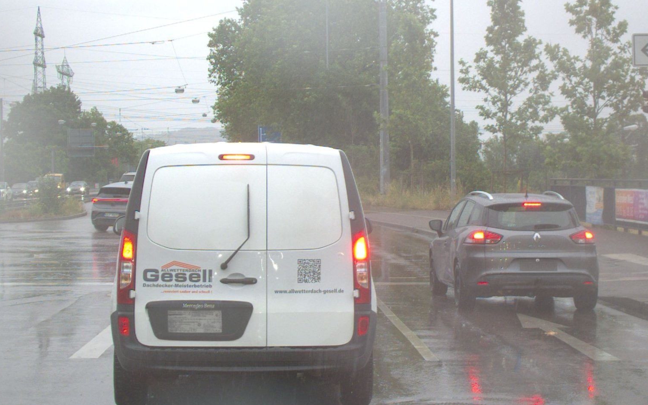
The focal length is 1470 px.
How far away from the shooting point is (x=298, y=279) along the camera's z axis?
371 inches

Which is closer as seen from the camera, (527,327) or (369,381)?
(369,381)

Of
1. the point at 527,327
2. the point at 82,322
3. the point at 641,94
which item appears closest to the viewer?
the point at 82,322

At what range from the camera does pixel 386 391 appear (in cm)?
942

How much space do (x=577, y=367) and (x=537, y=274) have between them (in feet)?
3.86

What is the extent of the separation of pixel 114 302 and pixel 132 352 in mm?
343

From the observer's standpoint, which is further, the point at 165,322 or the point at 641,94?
the point at 641,94

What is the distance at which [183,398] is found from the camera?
9.30m

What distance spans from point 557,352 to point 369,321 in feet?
27.8

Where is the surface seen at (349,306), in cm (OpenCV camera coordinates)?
(16, 66, 945)

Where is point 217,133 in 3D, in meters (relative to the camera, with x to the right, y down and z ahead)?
(-0.68, -0.44, 9.35)

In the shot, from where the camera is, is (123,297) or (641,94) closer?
(123,297)

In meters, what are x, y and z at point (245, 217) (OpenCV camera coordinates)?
(-0.50, 0.09, 9.37)

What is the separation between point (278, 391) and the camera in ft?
31.0

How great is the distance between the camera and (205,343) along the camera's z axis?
9.35m

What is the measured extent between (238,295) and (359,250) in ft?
2.73

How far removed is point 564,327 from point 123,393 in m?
8.92

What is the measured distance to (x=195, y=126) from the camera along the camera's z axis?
944cm

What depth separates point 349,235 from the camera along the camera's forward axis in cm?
945

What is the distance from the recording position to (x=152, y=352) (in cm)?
930

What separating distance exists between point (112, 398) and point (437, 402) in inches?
90.1

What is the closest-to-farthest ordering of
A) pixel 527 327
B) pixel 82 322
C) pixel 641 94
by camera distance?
pixel 82 322 → pixel 527 327 → pixel 641 94

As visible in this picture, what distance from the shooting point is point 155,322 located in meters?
9.36
